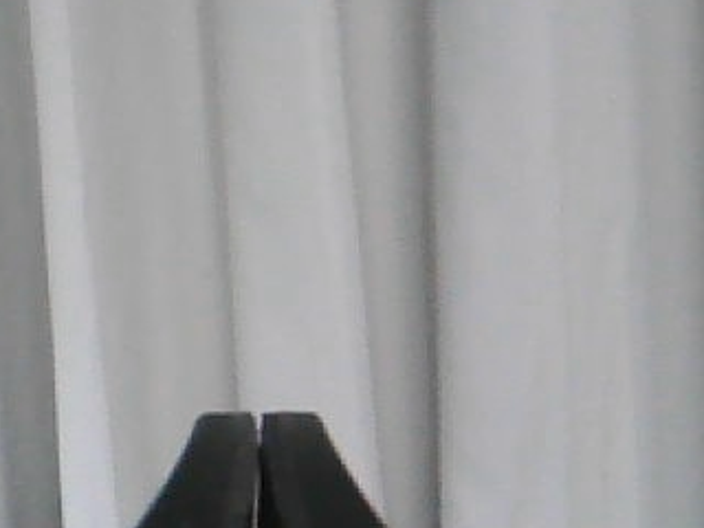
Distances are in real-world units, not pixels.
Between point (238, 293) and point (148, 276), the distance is 2.7 in.
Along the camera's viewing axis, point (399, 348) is 29.1 in out.
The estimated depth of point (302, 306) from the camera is 28.1 in.
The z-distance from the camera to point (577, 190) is 26.5 in.
